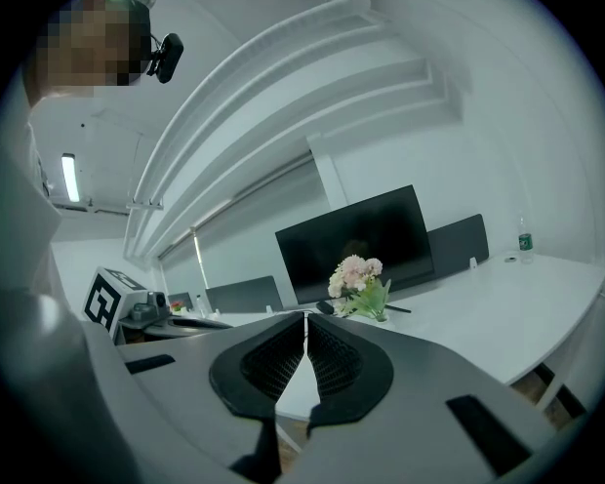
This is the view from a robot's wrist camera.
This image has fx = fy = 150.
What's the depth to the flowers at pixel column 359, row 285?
31.2 centimetres
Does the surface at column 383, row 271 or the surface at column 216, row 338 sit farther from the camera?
The surface at column 383, row 271
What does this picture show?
A fisheye view past a gripper's black ribbed fingers shows a white room with desks, a dark monitor, pink flowers, a bottle and a partly visible person whose face is pixelated.
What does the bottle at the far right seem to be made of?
Clear plastic
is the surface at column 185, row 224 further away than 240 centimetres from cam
No
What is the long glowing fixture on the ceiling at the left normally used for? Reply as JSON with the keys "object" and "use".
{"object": "ceiling light", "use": "lighting the room"}
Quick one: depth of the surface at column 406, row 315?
43.6 centimetres
